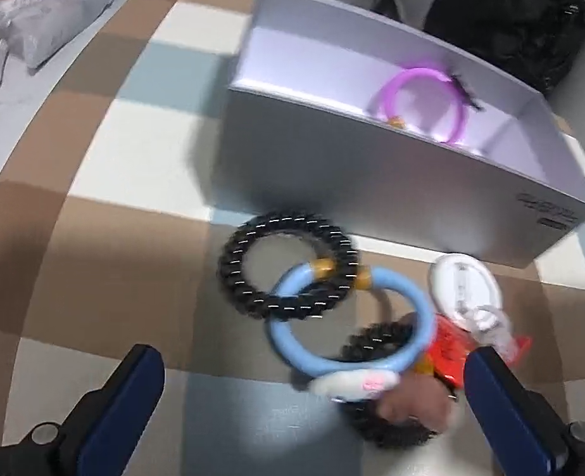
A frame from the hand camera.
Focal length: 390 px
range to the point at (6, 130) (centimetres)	62.1
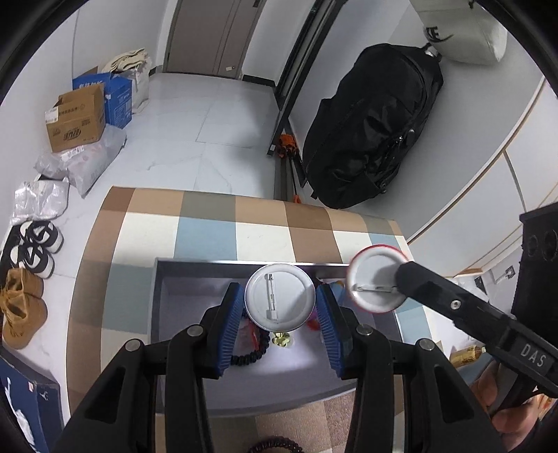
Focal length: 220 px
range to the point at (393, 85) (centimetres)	28.7
